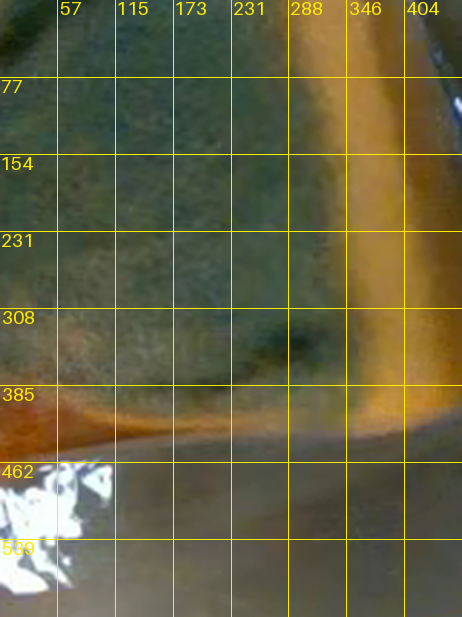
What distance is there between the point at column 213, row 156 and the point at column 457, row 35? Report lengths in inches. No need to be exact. ~1 in
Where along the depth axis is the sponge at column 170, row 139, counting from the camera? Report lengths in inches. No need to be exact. It's 3 in away.
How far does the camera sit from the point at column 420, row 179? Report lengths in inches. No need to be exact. Looks like 4 in.
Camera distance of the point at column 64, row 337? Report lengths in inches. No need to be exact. Looks like 4 in.
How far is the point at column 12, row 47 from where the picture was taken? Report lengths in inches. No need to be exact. It's about 4 in away.
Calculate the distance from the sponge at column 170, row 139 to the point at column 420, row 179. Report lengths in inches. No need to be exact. 1 in or so.
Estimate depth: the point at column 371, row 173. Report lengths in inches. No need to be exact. The depth is 3 in.
